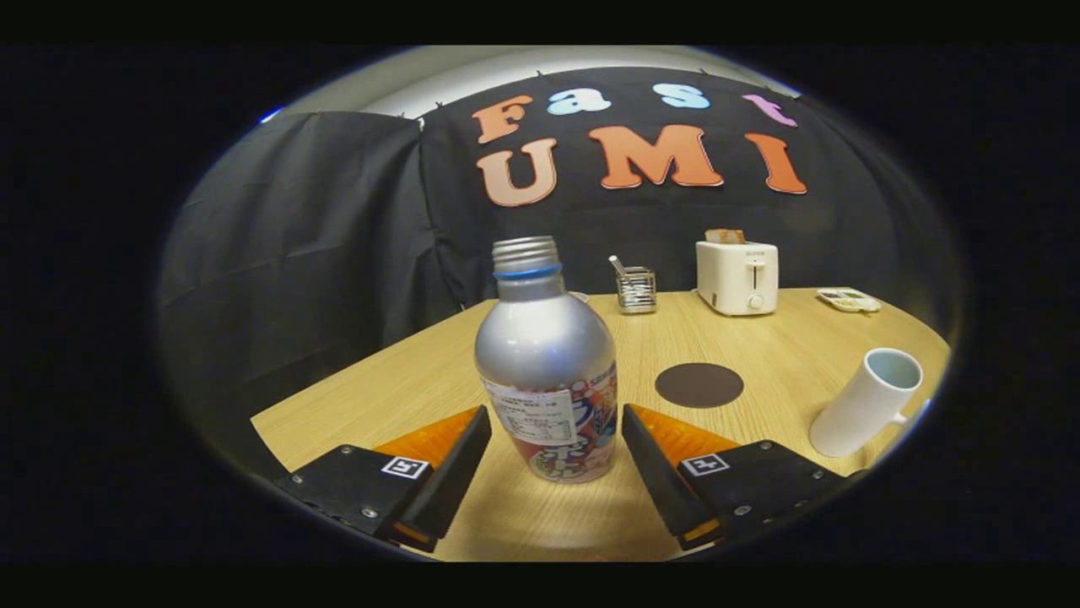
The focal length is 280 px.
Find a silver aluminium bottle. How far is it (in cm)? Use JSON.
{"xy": [547, 355], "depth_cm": 10.8}
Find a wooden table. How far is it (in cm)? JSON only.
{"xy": [439, 371], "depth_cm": 39.0}
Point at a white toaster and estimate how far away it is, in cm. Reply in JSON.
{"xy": [737, 276], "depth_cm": 38.6}
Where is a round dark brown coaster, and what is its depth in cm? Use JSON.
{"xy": [699, 384], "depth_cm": 25.0}
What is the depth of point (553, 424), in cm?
12.0
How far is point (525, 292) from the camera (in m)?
0.113
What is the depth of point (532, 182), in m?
0.851
